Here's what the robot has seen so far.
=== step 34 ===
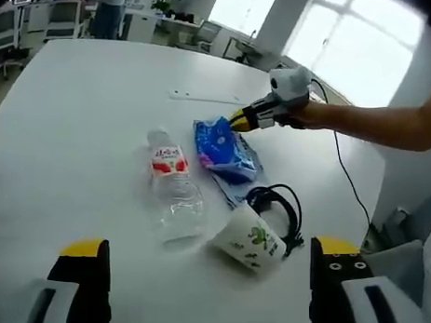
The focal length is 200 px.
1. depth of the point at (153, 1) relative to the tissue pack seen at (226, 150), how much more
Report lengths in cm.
Estimated 219.8cm.
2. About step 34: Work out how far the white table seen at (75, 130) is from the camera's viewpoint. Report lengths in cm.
About 28.1cm from the camera.
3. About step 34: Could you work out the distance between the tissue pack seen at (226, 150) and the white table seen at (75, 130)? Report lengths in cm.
Estimated: 27.8cm.
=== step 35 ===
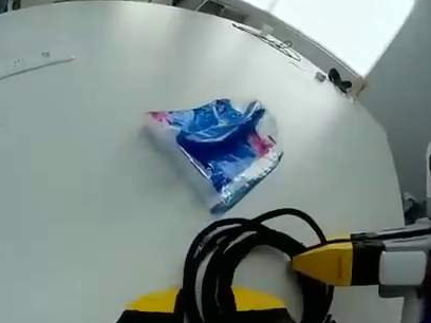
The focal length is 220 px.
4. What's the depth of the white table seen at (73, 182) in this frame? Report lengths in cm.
The depth is 13.1cm.
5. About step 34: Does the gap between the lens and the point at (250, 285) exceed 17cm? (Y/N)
Y
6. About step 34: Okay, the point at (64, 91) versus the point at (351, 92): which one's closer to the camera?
The point at (64, 91) is closer.
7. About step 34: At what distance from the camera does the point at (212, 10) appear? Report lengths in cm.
About 368.6cm from the camera.
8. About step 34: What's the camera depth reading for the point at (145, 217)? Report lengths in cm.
Its depth is about 23.4cm.
